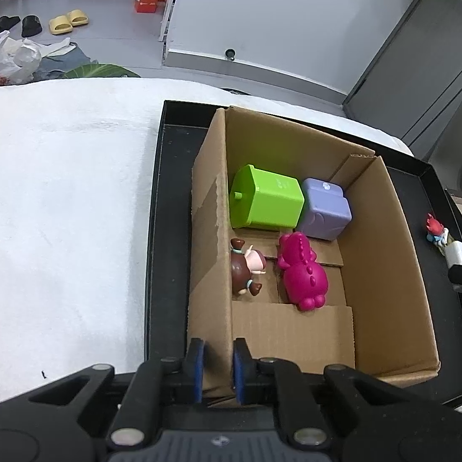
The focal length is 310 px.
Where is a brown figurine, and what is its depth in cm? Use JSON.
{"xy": [246, 273], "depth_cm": 24.0}
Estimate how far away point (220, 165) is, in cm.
18.3
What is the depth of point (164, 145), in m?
0.316
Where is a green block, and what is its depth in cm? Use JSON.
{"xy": [265, 197], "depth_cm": 24.6}
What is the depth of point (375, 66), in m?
1.136
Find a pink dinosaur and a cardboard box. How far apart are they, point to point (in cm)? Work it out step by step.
Pink dinosaur: pixel (303, 273), depth: about 24.7 cm
Cardboard box: pixel (386, 260), depth: about 24.0 cm
Gap across the image: about 7.6 cm
Depth gap = 24.7 - 24.0 = 0.7 cm
Distance = sqrt(gap across the image^2 + depth gap^2) = sqrt(7.6^2 + 0.7^2) = 7.6 cm
